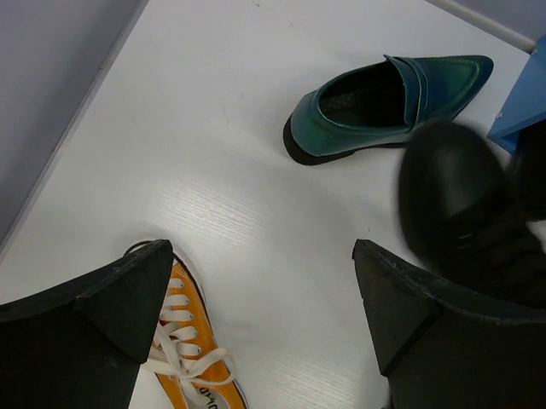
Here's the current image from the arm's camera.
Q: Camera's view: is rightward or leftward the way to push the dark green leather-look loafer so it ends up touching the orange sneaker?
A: Leftward
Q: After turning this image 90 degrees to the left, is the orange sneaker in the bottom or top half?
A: Bottom
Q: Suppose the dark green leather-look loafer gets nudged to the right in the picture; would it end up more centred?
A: No
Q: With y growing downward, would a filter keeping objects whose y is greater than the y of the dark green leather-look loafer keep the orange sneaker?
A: Yes
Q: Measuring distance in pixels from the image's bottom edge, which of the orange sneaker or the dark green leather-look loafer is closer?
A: The orange sneaker
